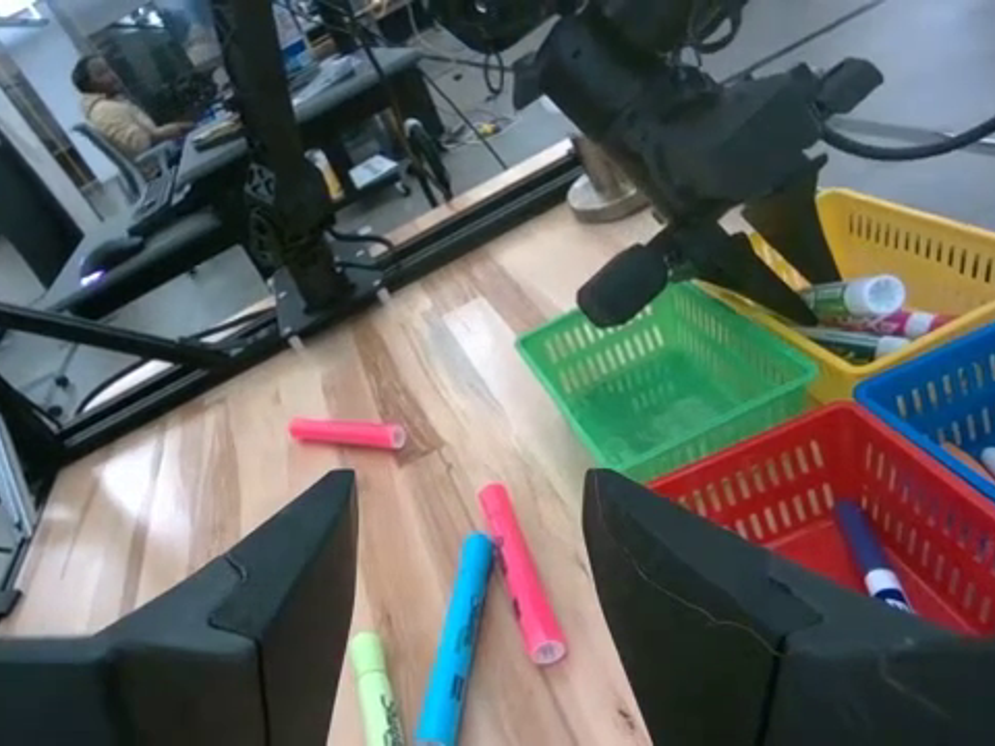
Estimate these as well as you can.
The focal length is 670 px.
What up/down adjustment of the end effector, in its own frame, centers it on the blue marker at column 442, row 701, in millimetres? down: 196 mm
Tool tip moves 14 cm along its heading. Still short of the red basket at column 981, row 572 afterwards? no
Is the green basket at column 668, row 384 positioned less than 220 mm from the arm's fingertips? no
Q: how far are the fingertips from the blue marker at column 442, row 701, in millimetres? 243 mm
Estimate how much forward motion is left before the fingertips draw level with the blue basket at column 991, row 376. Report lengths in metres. 0.183 m
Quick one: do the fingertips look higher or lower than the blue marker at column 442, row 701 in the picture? higher
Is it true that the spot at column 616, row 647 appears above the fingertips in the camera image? no
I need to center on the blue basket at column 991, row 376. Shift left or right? right
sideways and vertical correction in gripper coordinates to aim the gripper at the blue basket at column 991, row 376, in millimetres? right: 250 mm and down: 49 mm
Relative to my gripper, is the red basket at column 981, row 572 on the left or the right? right
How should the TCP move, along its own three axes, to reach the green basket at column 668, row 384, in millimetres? right: 159 mm, down: 103 mm and forward: 311 mm
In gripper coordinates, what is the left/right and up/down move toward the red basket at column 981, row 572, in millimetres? right: 202 mm and down: 99 mm
